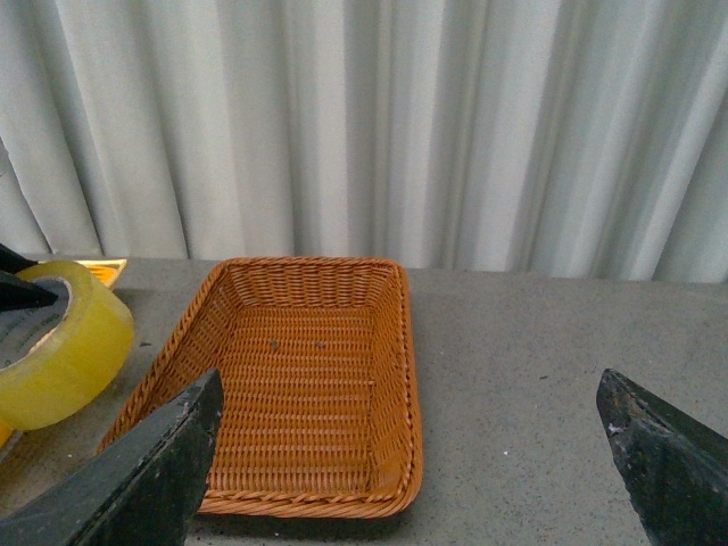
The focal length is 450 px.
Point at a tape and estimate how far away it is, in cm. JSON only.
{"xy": [64, 349], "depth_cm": 28.9}
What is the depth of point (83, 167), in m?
0.68
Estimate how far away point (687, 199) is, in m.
0.65
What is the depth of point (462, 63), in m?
0.60
